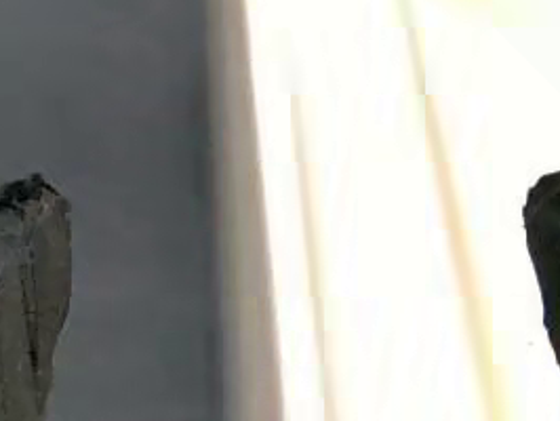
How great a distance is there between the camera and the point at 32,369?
0.089 metres

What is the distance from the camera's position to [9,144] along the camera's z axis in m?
0.203

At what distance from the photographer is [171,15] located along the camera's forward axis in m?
0.239

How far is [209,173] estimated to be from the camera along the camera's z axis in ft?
0.707

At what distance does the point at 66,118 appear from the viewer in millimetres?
211

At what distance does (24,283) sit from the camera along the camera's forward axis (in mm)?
86

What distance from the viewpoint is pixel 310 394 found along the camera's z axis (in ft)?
0.524
